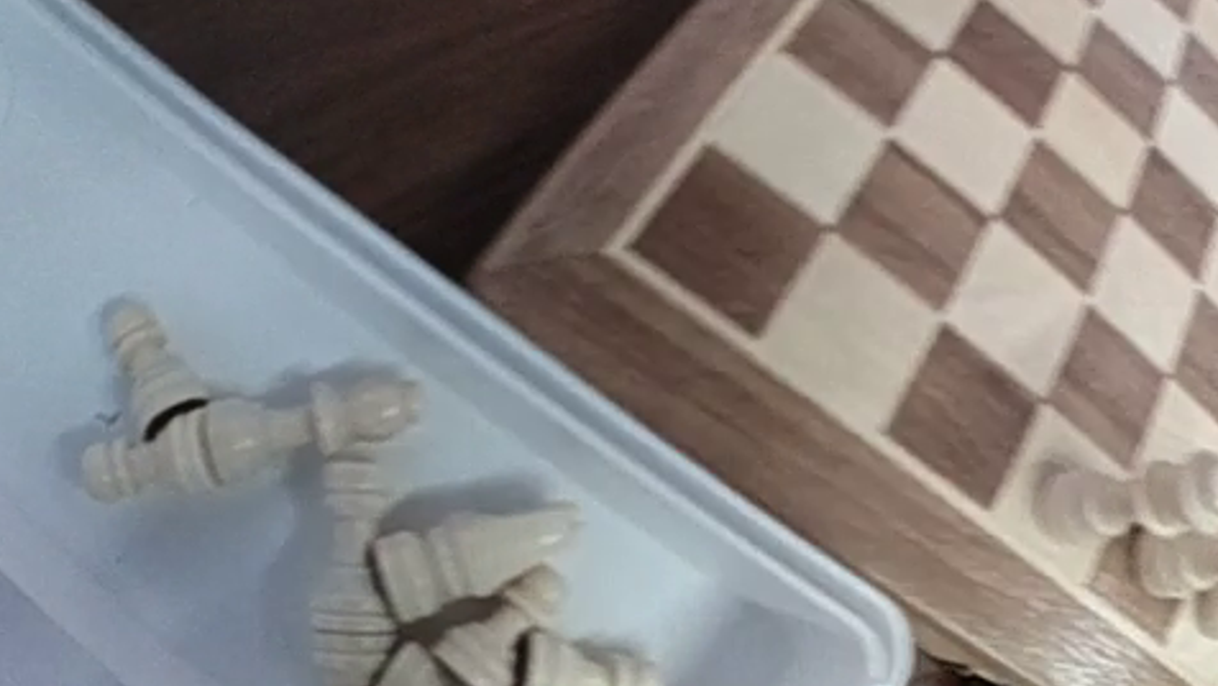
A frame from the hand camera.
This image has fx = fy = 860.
Q1. Please work out how wide the cream-white rook at (466,556) is.
A1. 0.015 meters.

Q2. From where this photo was taken, how far away is the board?
A2. 0.188 meters.

Q3. Depth to the cream-white rook at (466,556), please.
A3. 0.154 meters.

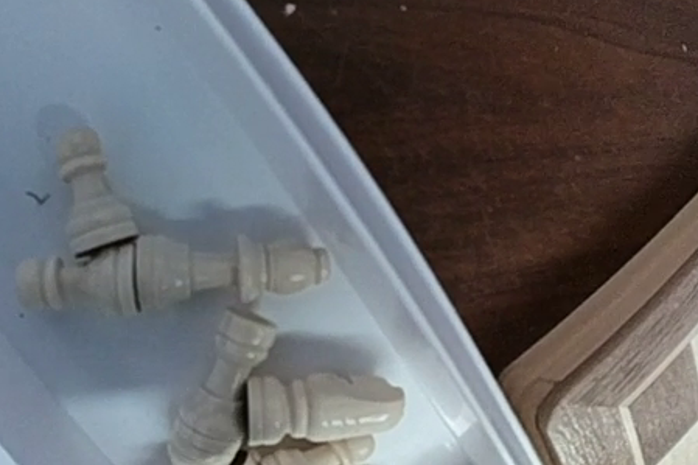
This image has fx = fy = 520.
Q4. Please work out how wide the white chess bishop at (321,408) is.
A4. 0.016 meters.

Q5. From where this photo was taken, how far away is the white chess bishop at (321,408)?
A5. 0.116 meters.

